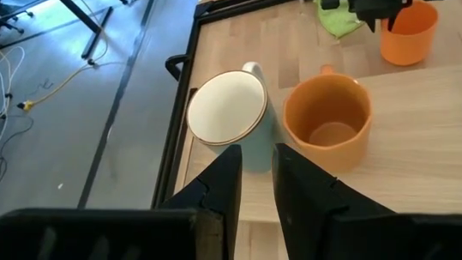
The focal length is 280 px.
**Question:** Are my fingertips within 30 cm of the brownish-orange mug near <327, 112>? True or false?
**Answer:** true

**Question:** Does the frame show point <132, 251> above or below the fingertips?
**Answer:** below

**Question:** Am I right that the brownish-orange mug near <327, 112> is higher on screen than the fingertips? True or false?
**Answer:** true

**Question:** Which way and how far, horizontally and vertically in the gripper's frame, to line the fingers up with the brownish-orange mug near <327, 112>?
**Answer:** 10.6 cm to the right and 6.6 cm down

